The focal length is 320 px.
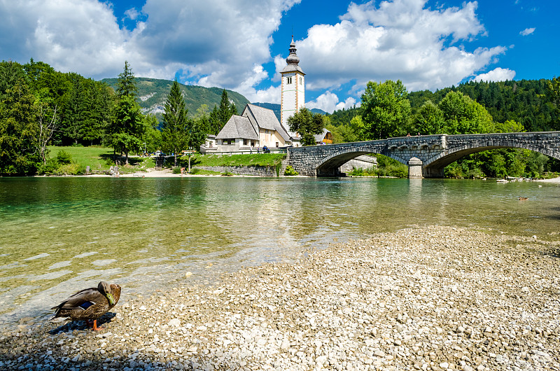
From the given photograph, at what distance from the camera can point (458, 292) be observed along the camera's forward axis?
5641 mm

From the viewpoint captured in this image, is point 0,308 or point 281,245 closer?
point 0,308

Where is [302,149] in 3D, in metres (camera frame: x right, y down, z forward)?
(4.01, -6.55, 58.56)

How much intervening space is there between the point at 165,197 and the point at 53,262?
15.6 m

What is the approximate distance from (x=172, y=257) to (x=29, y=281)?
2903 mm

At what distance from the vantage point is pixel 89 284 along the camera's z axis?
20.9 ft

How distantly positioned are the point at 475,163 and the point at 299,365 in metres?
61.2

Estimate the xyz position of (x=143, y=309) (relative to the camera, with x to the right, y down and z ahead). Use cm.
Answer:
(-216, 196, 511)

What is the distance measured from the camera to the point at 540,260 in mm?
7586

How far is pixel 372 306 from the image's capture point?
517 centimetres

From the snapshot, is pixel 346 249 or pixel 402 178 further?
pixel 402 178

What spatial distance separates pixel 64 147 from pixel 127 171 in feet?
61.0

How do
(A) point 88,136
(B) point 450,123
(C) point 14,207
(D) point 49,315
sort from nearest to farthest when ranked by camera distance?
(D) point 49,315, (C) point 14,207, (B) point 450,123, (A) point 88,136

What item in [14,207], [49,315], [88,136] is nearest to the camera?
[49,315]

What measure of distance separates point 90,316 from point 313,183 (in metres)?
37.7

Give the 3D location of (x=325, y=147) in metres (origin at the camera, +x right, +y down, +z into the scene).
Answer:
(7.74, -6.54, 55.22)

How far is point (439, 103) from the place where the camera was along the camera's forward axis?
6825cm

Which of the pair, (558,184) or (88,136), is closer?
(558,184)

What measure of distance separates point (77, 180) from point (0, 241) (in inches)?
1525

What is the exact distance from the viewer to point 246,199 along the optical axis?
74.1ft

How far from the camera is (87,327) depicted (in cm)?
455

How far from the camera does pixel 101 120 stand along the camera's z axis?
7456cm

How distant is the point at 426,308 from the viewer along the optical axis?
502 cm
